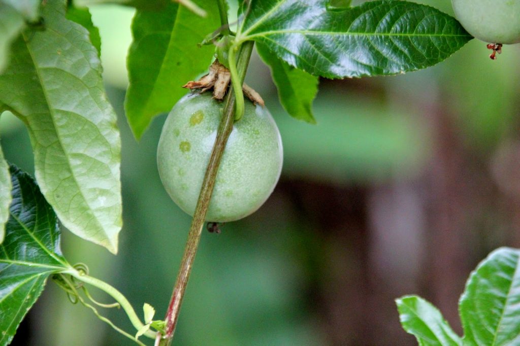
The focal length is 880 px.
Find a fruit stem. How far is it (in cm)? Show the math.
Pixel: (204, 201)
Opposite edges: (163, 344), (251, 41)
Apparent span = √((251 − 163)² + (344 − 41)²) = 316 px
Actual span ≈ 13.9 cm
Distance from the camera = focal length × actual span ÷ apparent span = 880 × 13.9 ÷ 316 = 38.7 cm
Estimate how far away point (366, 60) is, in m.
0.383
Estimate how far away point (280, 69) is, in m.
0.456
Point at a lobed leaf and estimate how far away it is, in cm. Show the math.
Pixel: (291, 85)
Opposite edges: (260, 43), (316, 122)
Apparent span = √((316 − 260)² + (122 − 43)²) = 97 px
Actual span ≈ 5.0 cm
Distance from the camera = focal length × actual span ÷ apparent span = 880 × 5.0 ÷ 97 = 45.4 cm
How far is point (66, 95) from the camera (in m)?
0.365
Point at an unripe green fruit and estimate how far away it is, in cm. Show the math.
Pixel: (236, 163)
Opposite edges: (162, 131), (275, 183)
Apparent span = √((275 − 162)² + (183 − 131)²) = 124 px
Actual span ≈ 5.7 cm
Distance from the camera = focal length × actual span ÷ apparent span = 880 × 5.7 ÷ 124 = 40.5 cm
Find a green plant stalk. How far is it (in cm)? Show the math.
Pixel: (114, 295)
Opposite edges: (72, 268), (154, 333)
Apparent span = √((154 − 72)² + (333 − 268)²) = 105 px
Actual span ≈ 4.6 cm
Distance from the camera = focal length × actual span ÷ apparent span = 880 × 4.6 ÷ 105 = 38.6 cm
